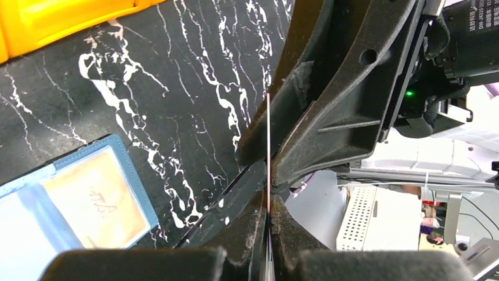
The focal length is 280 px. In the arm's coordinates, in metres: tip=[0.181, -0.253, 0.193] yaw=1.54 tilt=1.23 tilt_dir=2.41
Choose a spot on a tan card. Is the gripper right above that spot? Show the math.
Tan card: pixel (89, 192)
Going straight down, the gripper lands at: (86, 173)
Gap right in the image: about 0.001 m
Gap up in the image: about -0.016 m
Image right, in the arm's axes = (cos(yaw), sin(yaw)) = (cos(1.54), sin(1.54)) = (0.031, 1.000)
Image up, in the arm's axes = (-sin(yaw), cos(yaw)) = (-1.000, 0.031)
Move = gap right * image right + gap up * image up = 0.001 * (0.031, 1.000) + (-0.016) * (-1.000, 0.031) = (0.016, 0.001) m
Target = tip + move = (0.181, -0.253) + (0.016, 0.001) = (0.197, -0.252) m
Length of the move = sqrt(0.016^2 + 0.001^2) = 0.016 m
Lined up (within 0.02 m)? 0.016 < 0.02, so yes
